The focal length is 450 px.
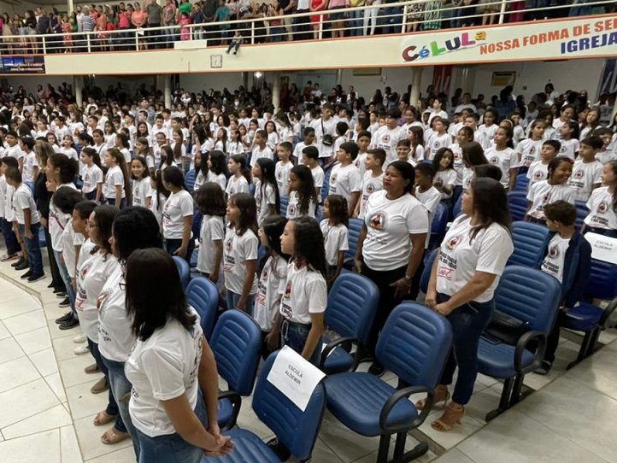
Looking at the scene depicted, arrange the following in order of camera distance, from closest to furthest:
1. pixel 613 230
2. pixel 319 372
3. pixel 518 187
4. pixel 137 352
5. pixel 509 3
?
1. pixel 137 352
2. pixel 319 372
3. pixel 613 230
4. pixel 518 187
5. pixel 509 3

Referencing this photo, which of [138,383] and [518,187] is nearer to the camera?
[138,383]

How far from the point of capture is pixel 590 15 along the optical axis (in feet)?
27.5

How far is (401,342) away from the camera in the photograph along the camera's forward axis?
8.90 feet

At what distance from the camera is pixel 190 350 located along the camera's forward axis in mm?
1464

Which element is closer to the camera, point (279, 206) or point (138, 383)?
point (138, 383)

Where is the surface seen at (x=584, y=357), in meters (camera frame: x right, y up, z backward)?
(2.13, -1.01, -3.92)

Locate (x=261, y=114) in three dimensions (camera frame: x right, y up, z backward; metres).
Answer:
(-1.36, 3.11, -11.93)

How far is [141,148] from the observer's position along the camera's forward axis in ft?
20.4

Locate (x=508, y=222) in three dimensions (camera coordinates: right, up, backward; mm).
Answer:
(1120, 47, -2811)

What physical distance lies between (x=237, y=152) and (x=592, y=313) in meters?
6.25

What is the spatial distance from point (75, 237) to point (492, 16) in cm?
904

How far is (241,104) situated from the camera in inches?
529

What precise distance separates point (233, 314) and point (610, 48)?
8.51m

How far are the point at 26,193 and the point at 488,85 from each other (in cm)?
1387

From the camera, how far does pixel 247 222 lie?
3214 mm

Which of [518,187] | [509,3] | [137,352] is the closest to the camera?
[137,352]

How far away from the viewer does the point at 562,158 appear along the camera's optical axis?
4.64 meters

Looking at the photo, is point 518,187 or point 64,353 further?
point 518,187

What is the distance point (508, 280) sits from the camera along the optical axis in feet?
11.2

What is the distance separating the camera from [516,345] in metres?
3.00

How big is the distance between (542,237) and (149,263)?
360 centimetres

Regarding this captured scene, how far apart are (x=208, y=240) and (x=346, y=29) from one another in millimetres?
8562
